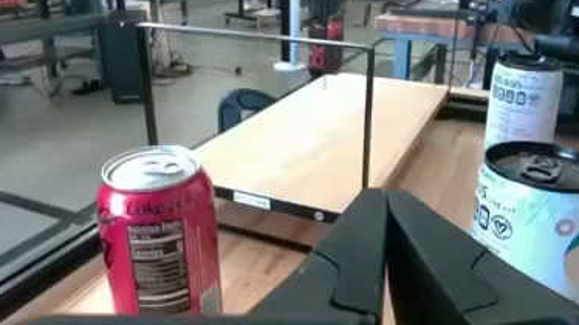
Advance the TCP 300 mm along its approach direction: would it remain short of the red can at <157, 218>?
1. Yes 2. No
2. No
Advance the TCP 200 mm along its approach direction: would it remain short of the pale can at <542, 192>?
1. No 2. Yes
1. No
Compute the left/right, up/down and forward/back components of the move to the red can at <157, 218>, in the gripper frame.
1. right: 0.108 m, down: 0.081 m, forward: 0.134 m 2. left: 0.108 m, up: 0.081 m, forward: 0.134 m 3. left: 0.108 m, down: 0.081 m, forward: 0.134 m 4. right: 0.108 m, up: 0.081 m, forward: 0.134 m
3. left: 0.108 m, down: 0.081 m, forward: 0.134 m
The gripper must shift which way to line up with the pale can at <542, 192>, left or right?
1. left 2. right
2. right
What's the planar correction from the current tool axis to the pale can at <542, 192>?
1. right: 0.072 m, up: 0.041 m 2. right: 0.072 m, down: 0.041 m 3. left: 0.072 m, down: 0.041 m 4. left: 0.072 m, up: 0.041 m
2. right: 0.072 m, down: 0.041 m
